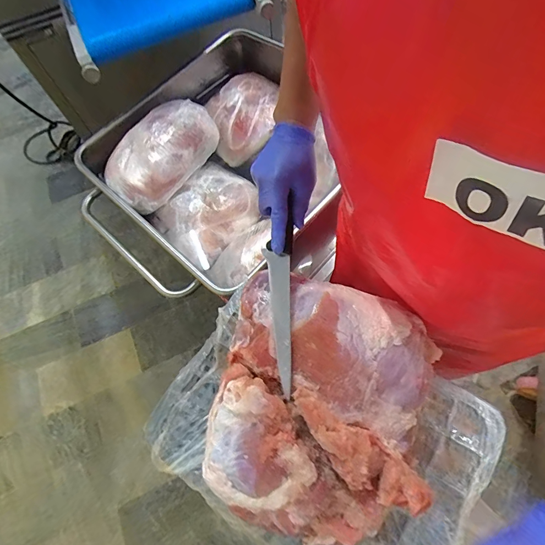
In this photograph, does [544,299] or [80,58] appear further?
[80,58]

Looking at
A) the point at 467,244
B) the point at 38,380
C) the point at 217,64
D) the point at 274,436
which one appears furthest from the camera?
the point at 38,380

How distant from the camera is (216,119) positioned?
3.531 ft

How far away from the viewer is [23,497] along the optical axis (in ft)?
3.911

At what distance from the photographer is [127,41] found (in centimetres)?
101.1

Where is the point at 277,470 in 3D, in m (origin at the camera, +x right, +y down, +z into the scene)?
(0.006, 0.235, 0.414)

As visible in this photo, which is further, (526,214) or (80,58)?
(80,58)

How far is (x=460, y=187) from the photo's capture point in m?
0.231

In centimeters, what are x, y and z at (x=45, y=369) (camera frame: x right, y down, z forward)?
(-90.9, 38.9, 139.7)

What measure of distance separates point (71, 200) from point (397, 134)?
6.212ft

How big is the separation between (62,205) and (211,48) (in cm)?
112.3

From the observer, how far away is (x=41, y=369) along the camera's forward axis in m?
1.400

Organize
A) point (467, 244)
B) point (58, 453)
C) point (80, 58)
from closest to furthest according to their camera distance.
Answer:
point (467, 244) < point (80, 58) < point (58, 453)

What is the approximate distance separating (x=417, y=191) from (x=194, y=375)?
50.5 centimetres

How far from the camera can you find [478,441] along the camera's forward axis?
1.799ft

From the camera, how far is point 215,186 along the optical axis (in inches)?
40.52

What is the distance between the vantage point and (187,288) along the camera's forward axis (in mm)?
832

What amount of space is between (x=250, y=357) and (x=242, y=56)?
1084 millimetres

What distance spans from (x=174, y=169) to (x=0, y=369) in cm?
113.7

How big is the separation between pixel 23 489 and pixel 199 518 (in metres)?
0.617

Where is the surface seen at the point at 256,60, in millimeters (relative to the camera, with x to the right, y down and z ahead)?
(-54, -736, 1211)

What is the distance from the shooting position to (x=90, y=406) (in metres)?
1.332

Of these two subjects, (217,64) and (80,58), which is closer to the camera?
(80,58)
